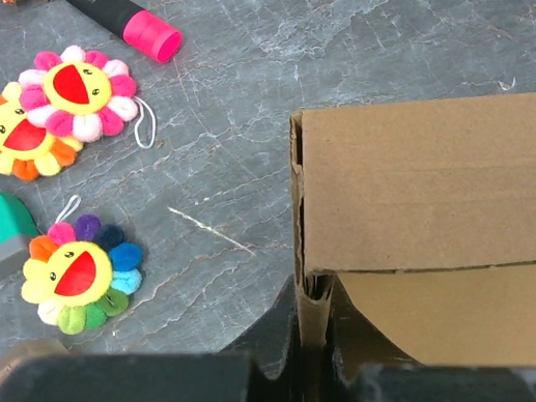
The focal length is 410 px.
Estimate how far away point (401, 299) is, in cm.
17.2
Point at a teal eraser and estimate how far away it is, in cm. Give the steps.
Location: (10, 230)
Edge pixels: (10, 195), (10, 274)
Size in pixels = 274 - 195 = 79 px
Real size: about 5.2 cm
Distance = focal length * real size / size in pixels = 410 * 5.2 / 79 = 27.0 cm
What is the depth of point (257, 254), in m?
0.26
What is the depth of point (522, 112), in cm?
9.5
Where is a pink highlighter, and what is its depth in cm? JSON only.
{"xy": [144, 31], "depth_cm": 27.7}
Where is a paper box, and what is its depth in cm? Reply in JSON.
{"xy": [478, 223], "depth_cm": 7.8}
